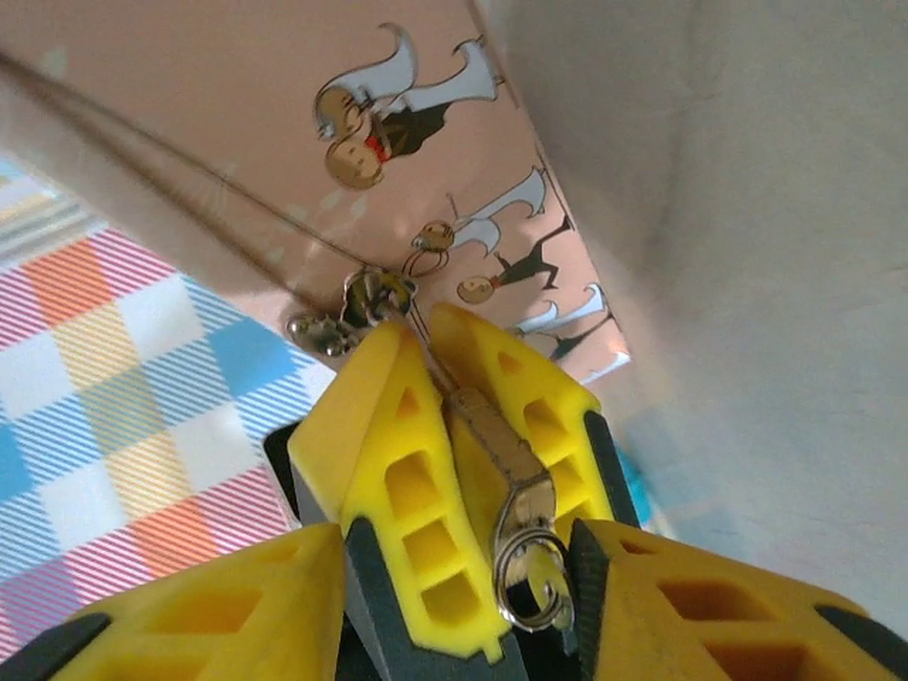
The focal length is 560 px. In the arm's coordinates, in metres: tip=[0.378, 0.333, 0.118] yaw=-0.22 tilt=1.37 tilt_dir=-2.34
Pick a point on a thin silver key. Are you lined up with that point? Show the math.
Thin silver key: pixel (524, 512)
Going straight down, the gripper lands at: (512, 529)
Error right in the image ≈ -0.002 m
Error up in the image ≈ -0.002 m
Image right, in the arm's axes = (cos(yaw), sin(yaw)) = (cos(-0.22), sin(-0.22)) = (0.976, -0.218)
Image up, in the arm's axes = (-sin(yaw), cos(yaw)) = (0.218, 0.976)
Move = error right × image right + error up × image up = -0.002 × (0.976, -0.218) + (-0.002) × (0.218, 0.976) = (-0.002, -0.002) m
Target = tip + move = (0.378, 0.333) + (-0.002, -0.002) = (0.376, 0.331) m
Length of the move = √((-0.002)² + (-0.002)²) = 0.003 m
Lined up (within 0.02 m)? 0.003 < 0.02, so yes
